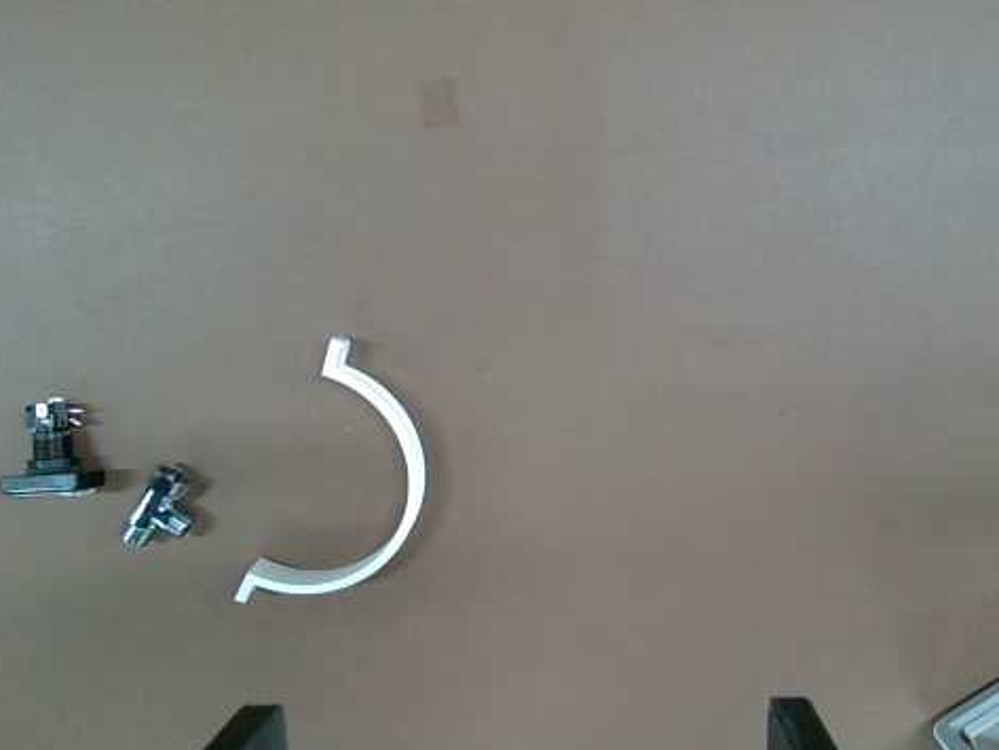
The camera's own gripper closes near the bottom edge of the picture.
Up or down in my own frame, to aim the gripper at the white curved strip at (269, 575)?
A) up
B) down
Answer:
B
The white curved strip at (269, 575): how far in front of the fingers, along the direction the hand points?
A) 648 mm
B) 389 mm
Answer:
B
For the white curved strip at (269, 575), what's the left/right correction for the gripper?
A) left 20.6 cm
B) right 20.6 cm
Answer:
A
